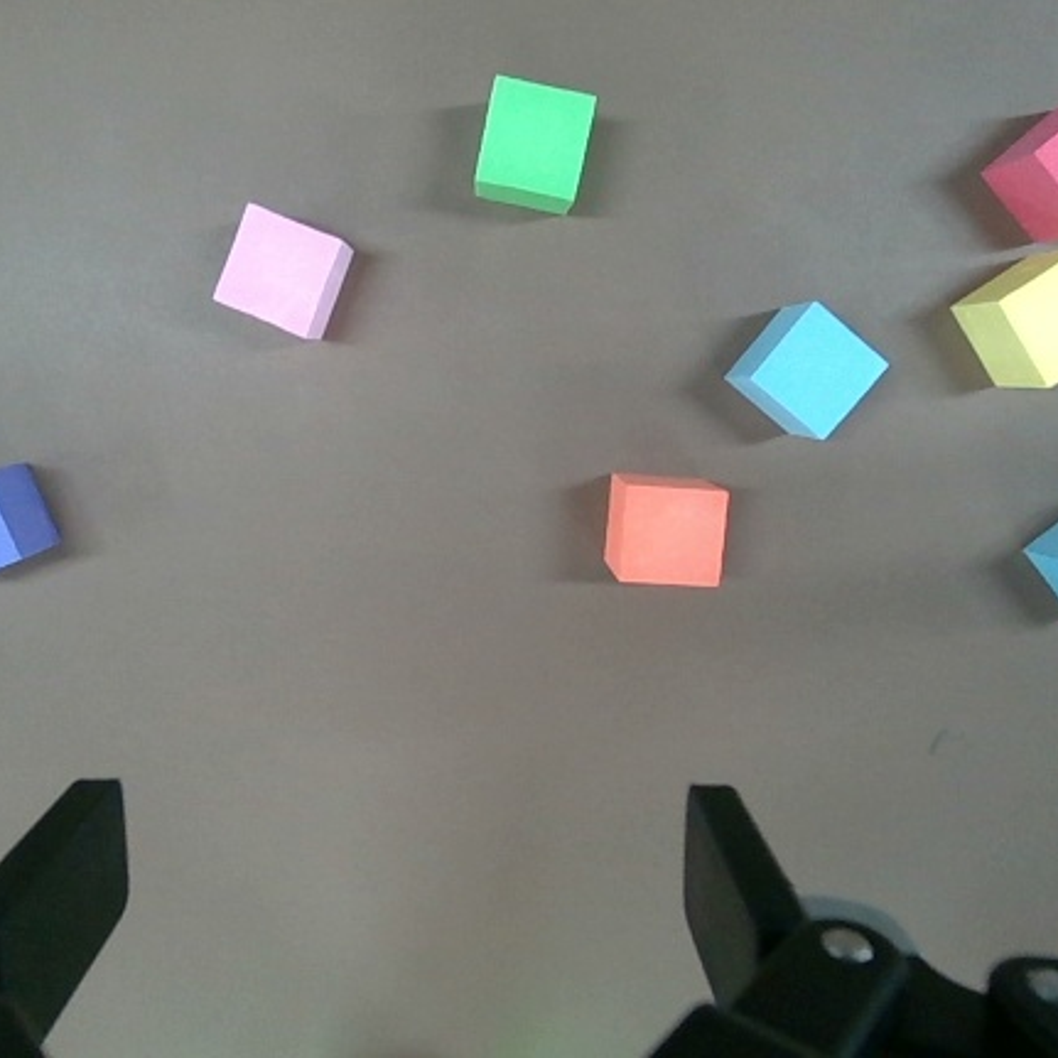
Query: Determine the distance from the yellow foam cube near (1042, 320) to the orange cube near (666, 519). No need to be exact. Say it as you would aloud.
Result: Twenty-five centimetres.
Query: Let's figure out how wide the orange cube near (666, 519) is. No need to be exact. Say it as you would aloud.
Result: Seven centimetres.
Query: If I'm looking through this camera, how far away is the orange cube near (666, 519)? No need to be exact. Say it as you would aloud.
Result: Fifty-eight centimetres.
